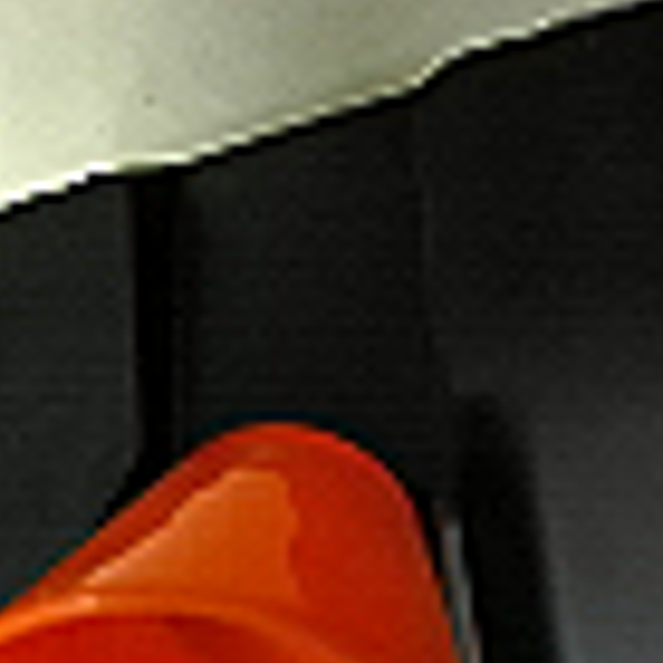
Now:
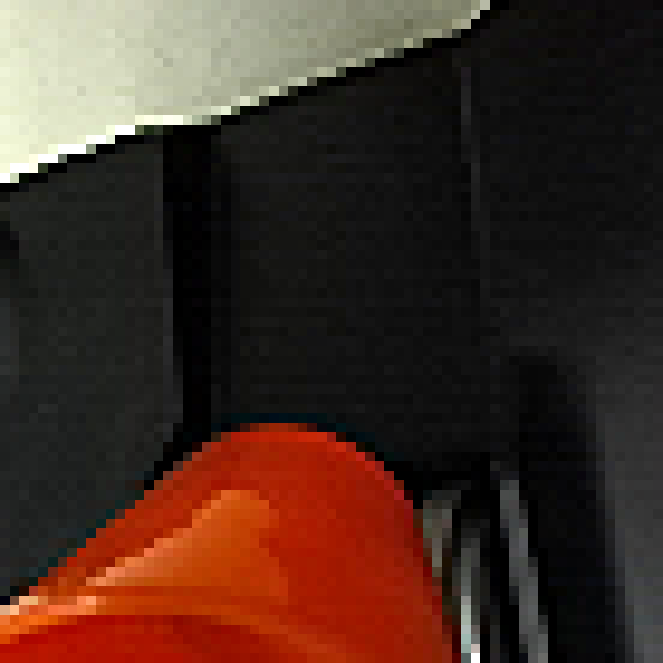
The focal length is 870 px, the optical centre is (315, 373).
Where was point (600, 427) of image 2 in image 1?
[538, 470]
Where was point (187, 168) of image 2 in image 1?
[155, 211]
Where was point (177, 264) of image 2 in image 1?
[142, 302]
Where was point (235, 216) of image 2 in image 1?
[200, 256]
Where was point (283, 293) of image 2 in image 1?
[244, 332]
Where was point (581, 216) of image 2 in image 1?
[524, 268]
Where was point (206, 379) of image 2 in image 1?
[167, 414]
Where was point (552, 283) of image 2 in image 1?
[496, 331]
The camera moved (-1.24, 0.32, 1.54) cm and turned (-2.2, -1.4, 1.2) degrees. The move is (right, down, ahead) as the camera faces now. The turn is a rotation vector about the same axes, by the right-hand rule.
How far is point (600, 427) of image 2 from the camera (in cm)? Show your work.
Same point in image 1: (538, 470)
Lens distortion: small
Corrected for the turn = (538, 470) rotated by (2.2, 1.4, -1.2) degrees = (562, 432)
Disparity in x = 562 - 600 = -38 px
Pixels from centre = 562 - 315 = 247 px
Depth = (focal length * move right - pixels from centre * move ahead) / disparity = (870 * (-1.24) - 247 * 1.54) / (-38) = (-1078.8 - 380.38) / (-38) = -1459.18 / (-38) = 38.4 cm
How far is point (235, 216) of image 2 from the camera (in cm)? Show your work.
Same point in image 1: (200, 256)
Lens distortion: small
Corrected for the turn = (200, 256) rotated by (2.2, 1.4, -1.2) degrees = (218, 224)
Disparity in x = 218 - 235 = -17 px
Pixels from centre = 218 - 315 = -97 px
Depth = (focal length * move right - pixels from centre * move ahead) / disparity = (870 * (-1.24) - (-97) * 1.54) / (-17) = (-1078.8 - (-149.38)) / (-17) = -929.42 / (-17) = 54.7 cm
